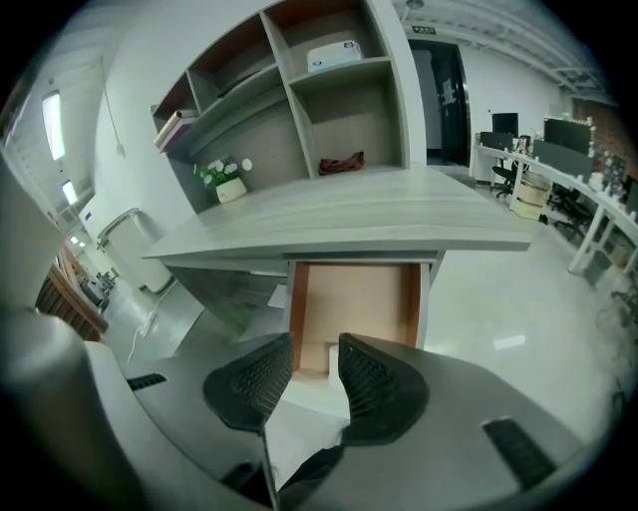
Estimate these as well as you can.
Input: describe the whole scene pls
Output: Fisheye view of an office with a pale grey desk and built-in shelves against a white wall. The shelves hold a white box and a dark red item, with a small white-potted plant nearby, and an empty-looking drawer is open under the desktop. Black gripper fingers are at the bottom, and more desks with monitors are in the background on the right.
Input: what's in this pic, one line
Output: A gripper with black fingers in front of a grey office desk that has an open drawer and shelves above it.
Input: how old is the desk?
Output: can't tell from a photo
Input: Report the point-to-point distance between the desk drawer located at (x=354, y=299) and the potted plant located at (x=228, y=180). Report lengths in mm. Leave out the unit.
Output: 614
